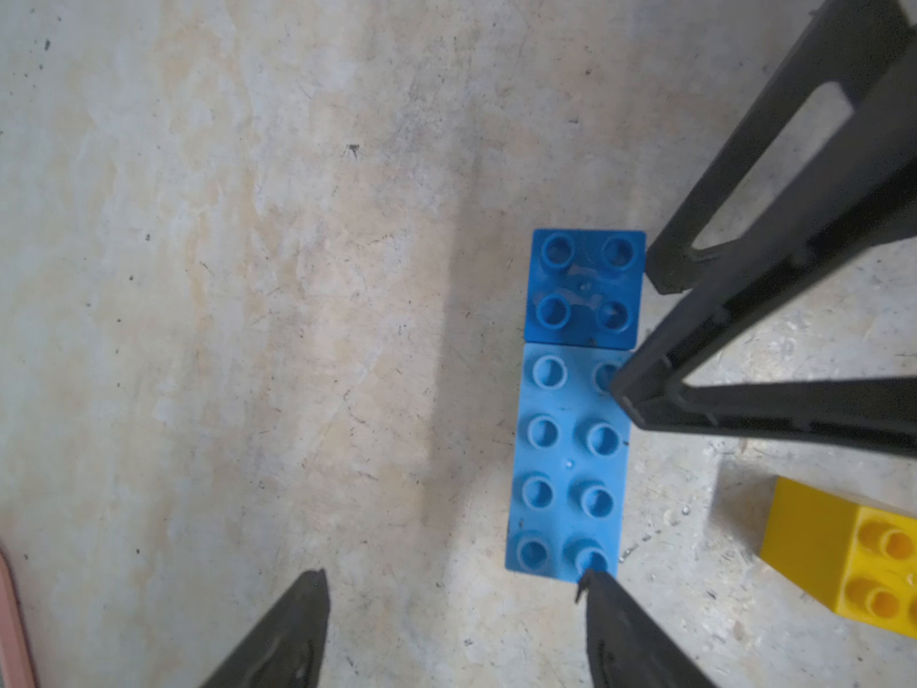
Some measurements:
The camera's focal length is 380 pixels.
| TCP to the yellow brick along tool axis (m) | 0.01 |
| the yellow brick L/R | right |
